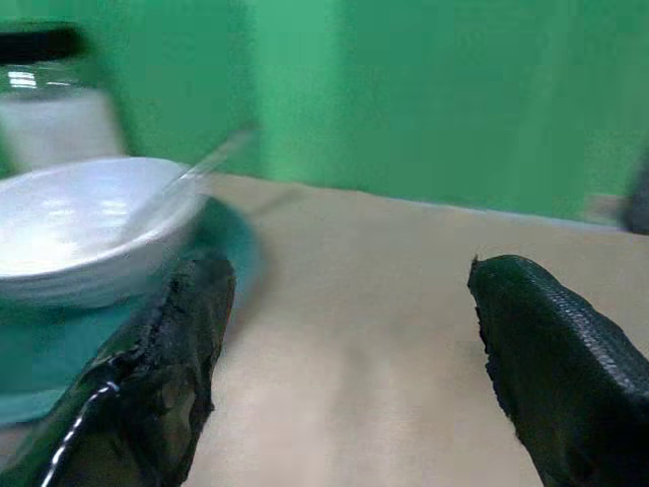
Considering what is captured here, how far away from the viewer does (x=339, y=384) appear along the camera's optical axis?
218 mm

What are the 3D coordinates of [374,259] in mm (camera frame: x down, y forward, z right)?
(15, 312, 37)

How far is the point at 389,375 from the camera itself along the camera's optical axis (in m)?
0.223

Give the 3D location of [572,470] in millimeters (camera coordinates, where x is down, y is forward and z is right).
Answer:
(37, 65, 39)

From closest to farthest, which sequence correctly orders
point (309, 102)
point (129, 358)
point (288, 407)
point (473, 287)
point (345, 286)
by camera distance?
point (129, 358)
point (473, 287)
point (288, 407)
point (345, 286)
point (309, 102)

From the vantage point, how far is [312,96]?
14.78 inches

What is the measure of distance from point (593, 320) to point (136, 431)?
0.241 feet

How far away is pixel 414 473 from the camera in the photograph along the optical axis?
0.178m

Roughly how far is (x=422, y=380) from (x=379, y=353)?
0.028 metres

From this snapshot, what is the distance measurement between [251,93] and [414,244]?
21.4cm

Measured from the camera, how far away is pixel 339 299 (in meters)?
0.274

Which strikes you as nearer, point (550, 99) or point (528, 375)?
point (528, 375)

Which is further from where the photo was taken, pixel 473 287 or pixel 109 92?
pixel 109 92

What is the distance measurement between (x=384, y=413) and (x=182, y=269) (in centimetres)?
15.7

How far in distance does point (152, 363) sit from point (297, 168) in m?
0.369

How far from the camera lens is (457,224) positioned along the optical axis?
35.0 cm

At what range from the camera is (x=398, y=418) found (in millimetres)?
201

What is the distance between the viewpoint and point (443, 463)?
0.595ft

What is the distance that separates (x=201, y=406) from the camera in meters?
0.075

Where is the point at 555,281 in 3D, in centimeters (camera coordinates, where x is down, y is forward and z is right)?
(0.8, 7.8, 4.4)

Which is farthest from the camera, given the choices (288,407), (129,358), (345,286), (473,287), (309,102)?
(309,102)

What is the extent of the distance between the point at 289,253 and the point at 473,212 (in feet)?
0.559

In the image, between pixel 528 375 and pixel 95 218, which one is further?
pixel 95 218
